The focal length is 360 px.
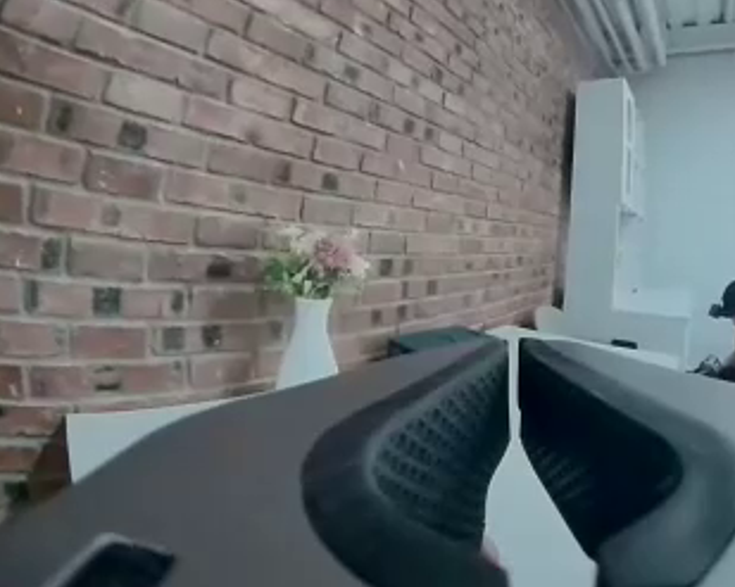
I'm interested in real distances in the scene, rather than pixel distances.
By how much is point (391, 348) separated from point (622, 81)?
168.9 cm

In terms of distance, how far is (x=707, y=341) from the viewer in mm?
1970

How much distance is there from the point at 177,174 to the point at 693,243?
9.875 feet

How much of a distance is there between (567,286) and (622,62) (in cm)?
209.9

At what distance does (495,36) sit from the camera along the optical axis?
1015 mm

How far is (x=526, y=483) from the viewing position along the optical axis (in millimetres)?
479

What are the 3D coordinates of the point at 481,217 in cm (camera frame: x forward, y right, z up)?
(116.6, 37.5, 24.7)

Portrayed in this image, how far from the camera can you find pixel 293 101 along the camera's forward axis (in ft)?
2.178

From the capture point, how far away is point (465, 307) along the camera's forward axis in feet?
3.898

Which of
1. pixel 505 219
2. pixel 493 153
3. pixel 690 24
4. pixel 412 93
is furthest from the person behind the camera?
pixel 690 24

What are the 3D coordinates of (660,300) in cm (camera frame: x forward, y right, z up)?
(164.2, 159.7, -15.9)

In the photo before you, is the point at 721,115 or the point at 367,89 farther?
the point at 721,115

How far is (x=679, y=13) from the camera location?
4.844ft

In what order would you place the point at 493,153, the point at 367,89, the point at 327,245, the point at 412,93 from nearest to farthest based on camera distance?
the point at 327,245
the point at 367,89
the point at 412,93
the point at 493,153

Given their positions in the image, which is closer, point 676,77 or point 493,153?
point 493,153

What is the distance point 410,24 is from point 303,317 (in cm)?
75.8

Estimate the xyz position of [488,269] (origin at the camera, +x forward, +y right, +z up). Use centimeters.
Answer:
(124.7, 41.9, 7.1)

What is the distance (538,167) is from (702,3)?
7.395 ft

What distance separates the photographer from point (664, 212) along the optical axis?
208.1 cm

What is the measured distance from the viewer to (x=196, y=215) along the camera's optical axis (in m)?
0.618

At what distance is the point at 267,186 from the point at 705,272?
288.9 centimetres

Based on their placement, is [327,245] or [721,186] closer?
[327,245]

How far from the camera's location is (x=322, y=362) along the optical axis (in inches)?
26.21
